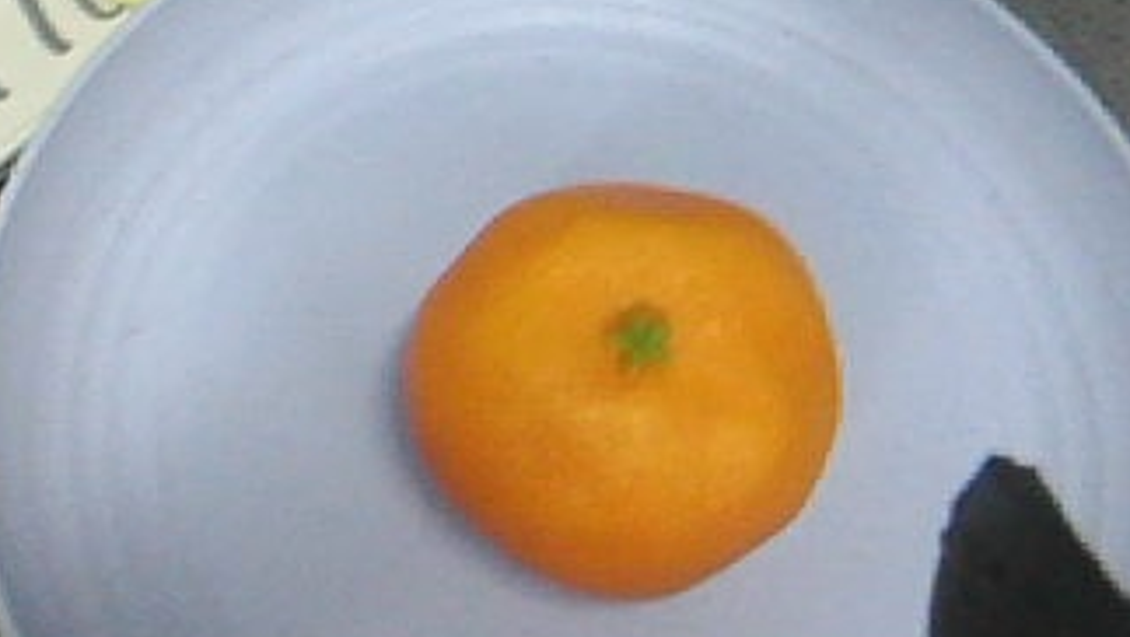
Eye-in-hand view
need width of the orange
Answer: I'd put it at 6.8cm.
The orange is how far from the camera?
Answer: Depth: 26.7cm.
